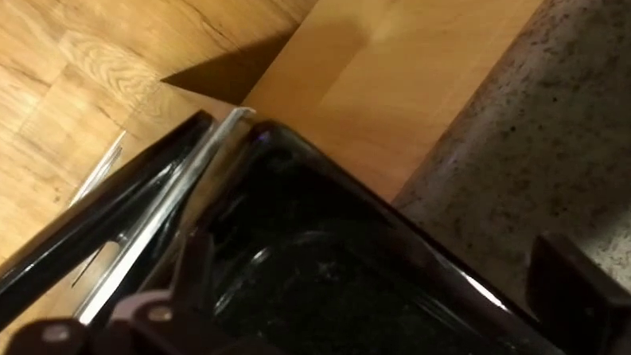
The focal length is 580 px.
farther target (the surface at 438,49, the surface at 284,271) - the surface at 438,49
range the surface at 438,49 to the surface at 142,265 - 31.6 cm
depth to the surface at 135,13 - 101.1 cm
